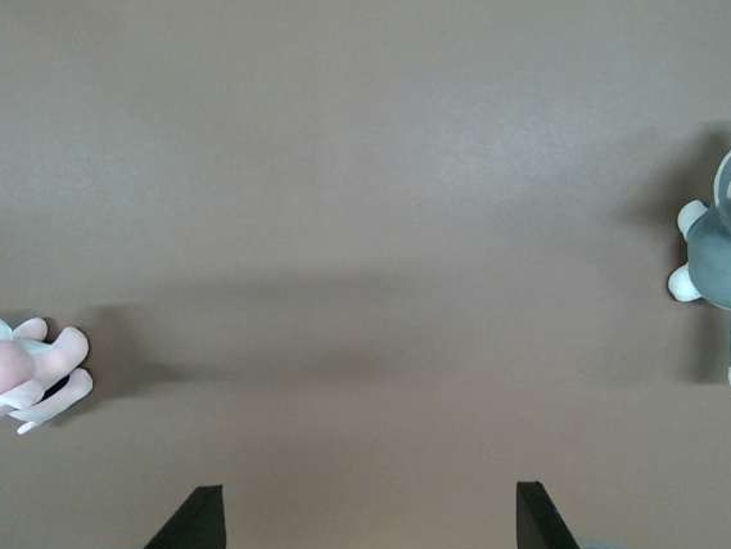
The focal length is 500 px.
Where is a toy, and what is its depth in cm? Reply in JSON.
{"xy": [28, 365], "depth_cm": 51.9}
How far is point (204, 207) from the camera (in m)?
0.582
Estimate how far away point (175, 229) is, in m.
0.590
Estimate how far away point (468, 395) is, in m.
0.613
